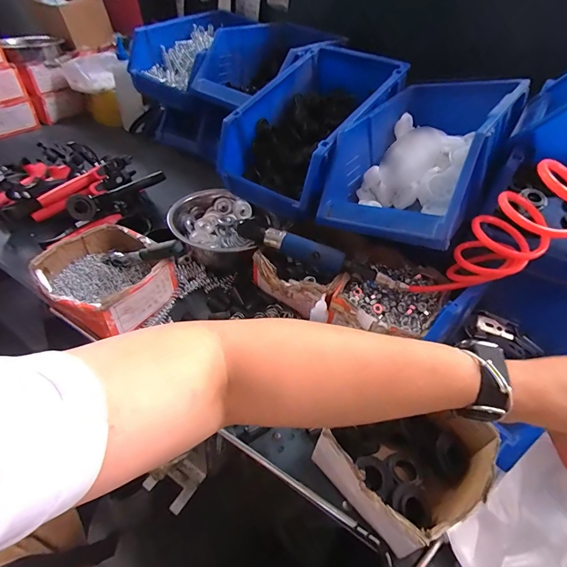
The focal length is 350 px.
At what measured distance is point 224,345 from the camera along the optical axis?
0.835 feet

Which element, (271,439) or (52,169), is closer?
(271,439)

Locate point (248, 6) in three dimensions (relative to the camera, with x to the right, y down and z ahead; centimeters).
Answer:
(-9.7, -77.0, 96.5)

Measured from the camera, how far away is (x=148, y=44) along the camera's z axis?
0.846 metres

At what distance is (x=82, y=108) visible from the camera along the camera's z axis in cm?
106.6

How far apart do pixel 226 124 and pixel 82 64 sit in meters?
0.702

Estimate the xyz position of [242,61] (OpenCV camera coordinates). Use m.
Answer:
(-0.096, -0.521, 0.817)

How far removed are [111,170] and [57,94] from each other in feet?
1.764

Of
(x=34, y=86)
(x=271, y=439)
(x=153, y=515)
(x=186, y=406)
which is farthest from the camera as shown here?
(x=34, y=86)

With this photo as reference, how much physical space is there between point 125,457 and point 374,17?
3.489 feet

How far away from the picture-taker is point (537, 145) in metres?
0.457

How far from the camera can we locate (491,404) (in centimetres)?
26.3

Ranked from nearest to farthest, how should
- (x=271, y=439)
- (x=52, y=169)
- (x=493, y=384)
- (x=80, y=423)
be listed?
(x=80, y=423), (x=493, y=384), (x=271, y=439), (x=52, y=169)

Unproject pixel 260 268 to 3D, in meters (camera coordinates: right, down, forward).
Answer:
(-0.035, -0.023, 0.529)

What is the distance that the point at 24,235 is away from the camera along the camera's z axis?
655 mm

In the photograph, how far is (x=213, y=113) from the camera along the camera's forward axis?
2.627ft

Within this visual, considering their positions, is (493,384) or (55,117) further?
(55,117)

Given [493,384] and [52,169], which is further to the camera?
[52,169]

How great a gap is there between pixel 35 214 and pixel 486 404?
0.776 meters

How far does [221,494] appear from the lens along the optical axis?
86.6cm

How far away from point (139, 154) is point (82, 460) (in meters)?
0.937

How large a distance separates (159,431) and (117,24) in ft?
4.555

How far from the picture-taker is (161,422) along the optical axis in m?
0.217
